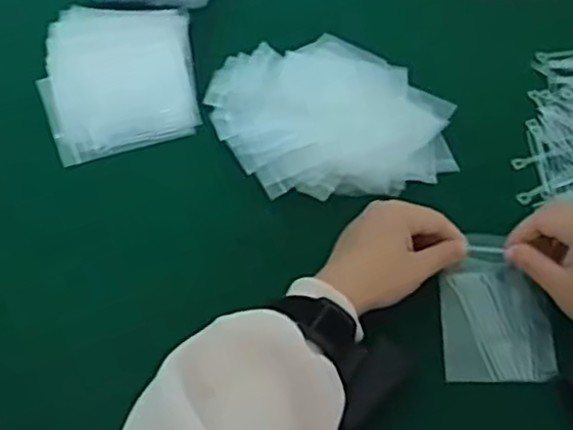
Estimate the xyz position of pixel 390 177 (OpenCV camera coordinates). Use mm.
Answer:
(89, -32, 600)

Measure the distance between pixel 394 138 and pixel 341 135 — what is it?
0.159ft

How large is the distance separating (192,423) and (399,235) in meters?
0.20

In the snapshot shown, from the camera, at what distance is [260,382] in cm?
43.3

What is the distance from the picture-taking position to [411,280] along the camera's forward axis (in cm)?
50.8

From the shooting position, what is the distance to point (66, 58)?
0.66 m

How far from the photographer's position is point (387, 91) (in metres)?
0.69

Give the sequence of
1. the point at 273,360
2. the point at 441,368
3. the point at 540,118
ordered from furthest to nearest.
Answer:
the point at 540,118 → the point at 441,368 → the point at 273,360

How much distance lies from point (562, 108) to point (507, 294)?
0.799ft

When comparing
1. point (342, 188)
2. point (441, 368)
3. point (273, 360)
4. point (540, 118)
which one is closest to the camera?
point (273, 360)

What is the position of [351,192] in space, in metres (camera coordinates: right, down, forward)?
(0.056, -0.019, 0.602)

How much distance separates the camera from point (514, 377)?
0.49 metres

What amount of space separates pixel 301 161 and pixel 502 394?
10.12 inches

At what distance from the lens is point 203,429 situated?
0.40m

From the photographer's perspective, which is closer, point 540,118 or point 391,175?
point 391,175

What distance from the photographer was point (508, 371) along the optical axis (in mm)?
498

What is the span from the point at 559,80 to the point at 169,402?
1.650 feet

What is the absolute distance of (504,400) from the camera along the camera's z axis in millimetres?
493

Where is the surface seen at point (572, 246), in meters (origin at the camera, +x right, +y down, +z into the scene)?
(0.204, 0.022, 0.493)

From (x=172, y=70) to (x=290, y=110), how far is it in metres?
0.12

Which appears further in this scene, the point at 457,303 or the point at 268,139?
the point at 268,139

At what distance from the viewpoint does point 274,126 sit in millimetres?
650

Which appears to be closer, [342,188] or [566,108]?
[342,188]
